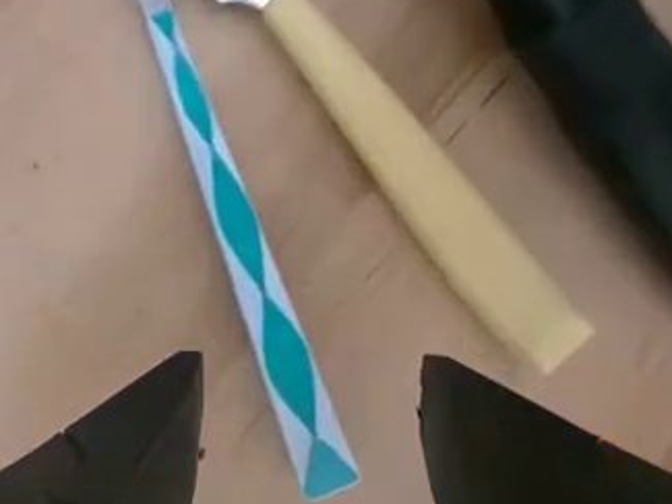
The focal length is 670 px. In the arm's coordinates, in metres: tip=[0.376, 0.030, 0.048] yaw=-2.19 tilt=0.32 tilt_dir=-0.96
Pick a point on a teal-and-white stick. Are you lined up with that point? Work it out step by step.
Teal-and-white stick: pixel (234, 242)
Spot straight below the gripper: (281, 336)
Offset right in the picture ≈ -0.011 m
Offset up in the picture ≈ 0.021 m
Picture right, in the arm's axes = (cos(yaw), sin(yaw)) = (cos(-2.19), sin(-2.19)) = (-0.580, -0.814)
Picture up, in the arm's axes = (-sin(yaw), cos(yaw)) = (0.814, -0.580)
Move = offset right × picture right + offset up × picture up = -0.011 × (-0.580, -0.814) + 0.021 × (0.814, -0.580) = (0.023, -0.003) m
Goal = tip + move = (0.376, 0.030) + (0.023, -0.003) = (0.399, 0.027) m
Length of the move = √(0.023² + (-0.003)²) = 0.023 m
Lined up (within 0.02 m)? 0.023 ≥ 0.02, so no
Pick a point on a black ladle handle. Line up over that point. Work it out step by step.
Black ladle handle: pixel (637, 98)
Spot straight below the gripper: (281, 336)
Offset right in the picture ≈ 0.078 m
Offset up in the picture ≈ 0.054 m
Picture right, in the arm's axes = (cos(yaw), sin(yaw)) = (cos(-2.19), sin(-2.19)) = (-0.580, -0.814)
Picture up, in the arm's axes = (-sin(yaw), cos(yaw)) = (0.814, -0.580)
Move = offset right × picture right + offset up × picture up = 0.078 × (-0.580, -0.814) + 0.054 × (0.814, -0.580) = (-0.001, -0.095) m
Goal = tip + move = (0.376, 0.030) + (-0.001, -0.095) = (0.375, -0.065) m
Length of the move = √((-0.001)² + (-0.095)²) = 0.095 m
Lined up to begin with (within 0.02 m)? 0.095 ≥ 0.02, so no
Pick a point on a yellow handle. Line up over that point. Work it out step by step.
Yellow handle: pixel (420, 201)
Spot straight below the gripper: (281, 336)
Offset right in the picture ≈ 0.033 m
Offset up in the picture ≈ 0.032 m
Picture right, in the arm's axes = (cos(yaw), sin(yaw)) = (cos(-2.19), sin(-2.19)) = (-0.580, -0.814)
Picture up, in the arm's axes = (-sin(yaw), cos(yaw)) = (0.814, -0.580)
Move = offset right × picture right + offset up × picture up = 0.033 × (-0.580, -0.814) + 0.032 × (0.814, -0.580) = (0.007, -0.045) m
Goal = tip + move = (0.376, 0.030) + (0.007, -0.045) = (0.383, -0.015) m
Length of the move = √(0.007² + (-0.045)²) = 0.046 m
Lined up to begin with (within 0.02 m)? 0.046 ≥ 0.02, so no
